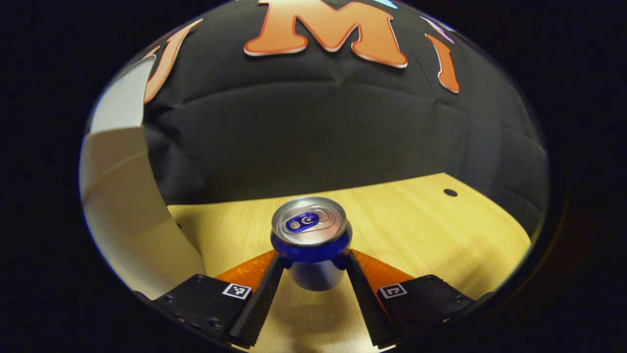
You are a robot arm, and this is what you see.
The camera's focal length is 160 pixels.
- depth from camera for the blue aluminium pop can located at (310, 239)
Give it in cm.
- about 9.5 cm
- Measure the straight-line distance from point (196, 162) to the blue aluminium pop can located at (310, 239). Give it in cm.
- about 37.0 cm
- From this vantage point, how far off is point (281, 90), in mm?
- about 257 mm
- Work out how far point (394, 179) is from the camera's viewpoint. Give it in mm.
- about 487 mm
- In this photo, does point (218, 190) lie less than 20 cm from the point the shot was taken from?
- no
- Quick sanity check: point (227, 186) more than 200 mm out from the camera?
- yes
